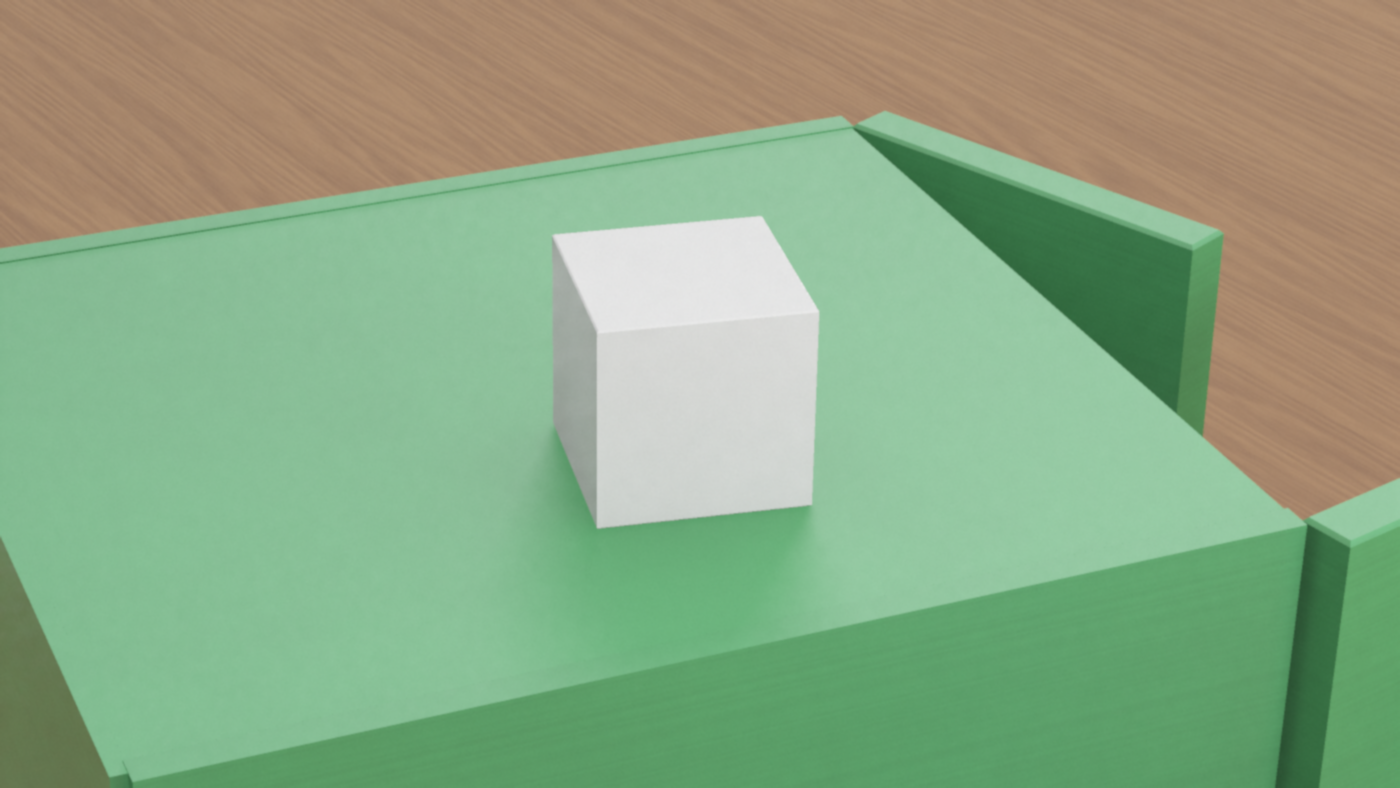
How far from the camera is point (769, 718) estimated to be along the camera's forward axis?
65.6cm

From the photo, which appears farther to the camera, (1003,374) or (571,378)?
(1003,374)

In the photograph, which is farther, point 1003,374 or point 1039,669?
point 1003,374

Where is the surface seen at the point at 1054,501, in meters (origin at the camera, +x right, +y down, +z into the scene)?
(0.077, 0.023, 0.699)

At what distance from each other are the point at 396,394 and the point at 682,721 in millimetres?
129

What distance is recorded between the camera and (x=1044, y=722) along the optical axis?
2.252ft

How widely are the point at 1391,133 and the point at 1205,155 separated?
199 mm

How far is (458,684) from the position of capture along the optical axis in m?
0.632

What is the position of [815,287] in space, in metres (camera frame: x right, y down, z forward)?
(0.028, -0.026, 0.788)

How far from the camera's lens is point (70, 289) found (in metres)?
0.781

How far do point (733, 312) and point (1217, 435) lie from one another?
1981 millimetres

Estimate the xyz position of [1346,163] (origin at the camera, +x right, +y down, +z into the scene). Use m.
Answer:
(0.617, -0.220, 3.084)

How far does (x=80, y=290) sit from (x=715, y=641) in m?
0.216

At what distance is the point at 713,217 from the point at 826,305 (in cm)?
5.6

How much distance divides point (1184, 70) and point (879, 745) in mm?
2679

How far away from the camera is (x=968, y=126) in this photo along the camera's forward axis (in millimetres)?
3147

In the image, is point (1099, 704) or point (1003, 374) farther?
point (1003, 374)

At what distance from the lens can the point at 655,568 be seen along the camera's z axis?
67.2 centimetres

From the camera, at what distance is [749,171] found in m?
0.847

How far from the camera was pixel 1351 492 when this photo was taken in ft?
8.305

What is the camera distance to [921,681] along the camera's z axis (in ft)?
2.190
